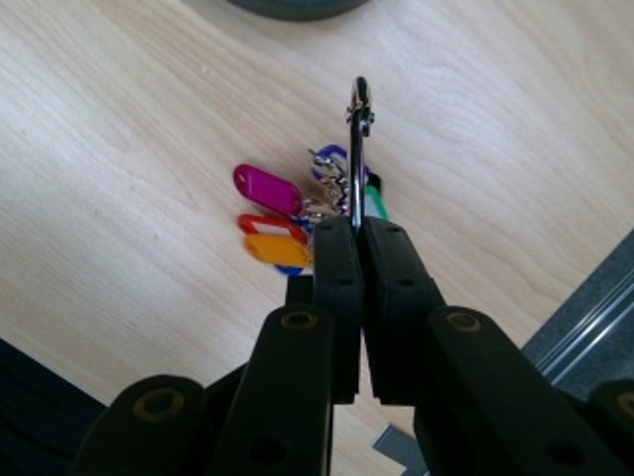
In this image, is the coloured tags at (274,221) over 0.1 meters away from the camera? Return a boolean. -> True
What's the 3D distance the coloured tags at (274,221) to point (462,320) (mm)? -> 187 millimeters
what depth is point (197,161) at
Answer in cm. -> 24.7 centimeters
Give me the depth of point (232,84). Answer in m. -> 0.241 meters
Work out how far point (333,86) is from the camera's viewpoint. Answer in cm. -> 24.8 centimeters
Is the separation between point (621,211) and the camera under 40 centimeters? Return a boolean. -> True
